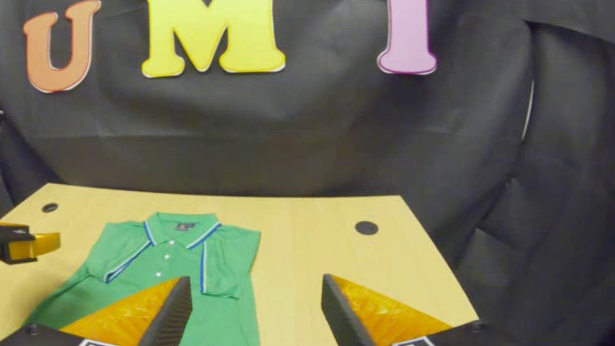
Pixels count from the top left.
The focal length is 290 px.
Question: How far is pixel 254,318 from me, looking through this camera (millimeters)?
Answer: 382 millimeters

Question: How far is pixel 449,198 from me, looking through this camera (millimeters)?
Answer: 770 millimeters

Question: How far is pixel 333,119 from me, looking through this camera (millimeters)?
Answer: 653 millimeters

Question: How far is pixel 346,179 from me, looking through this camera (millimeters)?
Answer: 734 millimeters

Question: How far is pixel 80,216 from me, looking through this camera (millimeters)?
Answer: 560 millimeters

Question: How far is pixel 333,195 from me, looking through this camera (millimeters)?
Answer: 758 millimeters

